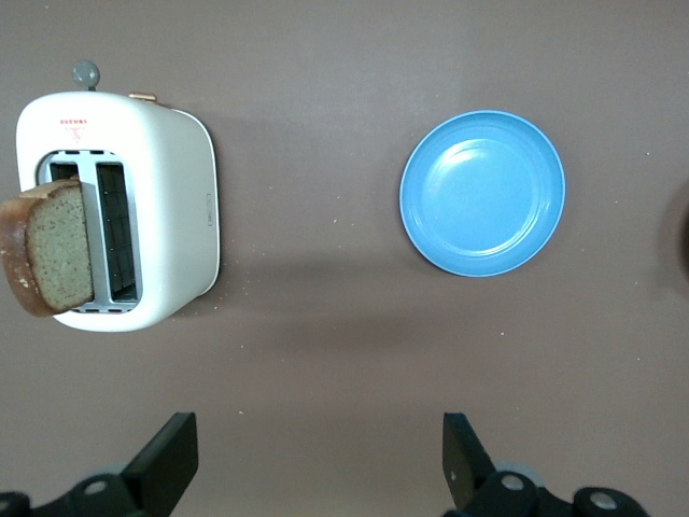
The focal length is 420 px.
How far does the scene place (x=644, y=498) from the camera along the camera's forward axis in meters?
0.61

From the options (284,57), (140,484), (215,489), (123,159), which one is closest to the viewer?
(140,484)

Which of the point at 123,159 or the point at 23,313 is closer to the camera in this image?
the point at 123,159

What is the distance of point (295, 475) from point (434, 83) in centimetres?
57.1

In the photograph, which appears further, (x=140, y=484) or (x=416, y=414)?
(x=416, y=414)

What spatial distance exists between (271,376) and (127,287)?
23.8 centimetres

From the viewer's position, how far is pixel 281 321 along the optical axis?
0.56m

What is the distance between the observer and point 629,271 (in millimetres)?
542

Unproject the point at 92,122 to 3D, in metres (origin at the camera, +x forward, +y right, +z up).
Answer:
(0.358, -0.222, 0.122)

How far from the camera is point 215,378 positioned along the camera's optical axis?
0.58 m

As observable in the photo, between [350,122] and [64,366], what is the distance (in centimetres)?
52.0

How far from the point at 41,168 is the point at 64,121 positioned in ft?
0.16

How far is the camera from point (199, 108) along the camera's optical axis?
1.672 feet

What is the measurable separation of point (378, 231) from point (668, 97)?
382 millimetres

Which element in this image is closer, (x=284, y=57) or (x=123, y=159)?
(x=123, y=159)

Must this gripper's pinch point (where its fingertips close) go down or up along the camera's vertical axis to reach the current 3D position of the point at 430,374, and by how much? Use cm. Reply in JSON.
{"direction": "down", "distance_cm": 9.1}

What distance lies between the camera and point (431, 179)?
514 mm

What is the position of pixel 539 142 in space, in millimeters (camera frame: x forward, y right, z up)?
(493, 228, 143)

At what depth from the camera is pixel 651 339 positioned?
0.56 m

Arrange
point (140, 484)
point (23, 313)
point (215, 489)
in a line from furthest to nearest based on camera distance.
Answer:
point (215, 489) → point (23, 313) → point (140, 484)

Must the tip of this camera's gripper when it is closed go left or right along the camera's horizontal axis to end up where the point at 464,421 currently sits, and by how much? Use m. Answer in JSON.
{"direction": "right", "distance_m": 0.049}

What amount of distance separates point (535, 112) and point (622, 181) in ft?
0.47

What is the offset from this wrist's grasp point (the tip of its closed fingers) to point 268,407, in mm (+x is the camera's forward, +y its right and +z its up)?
(426, -102, -143)

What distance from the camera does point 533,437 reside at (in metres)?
0.59

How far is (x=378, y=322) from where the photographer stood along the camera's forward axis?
562mm

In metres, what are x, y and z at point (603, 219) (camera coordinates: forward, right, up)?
(0.529, 0.326, 0.056)

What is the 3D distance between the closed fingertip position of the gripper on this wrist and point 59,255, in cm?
30.1
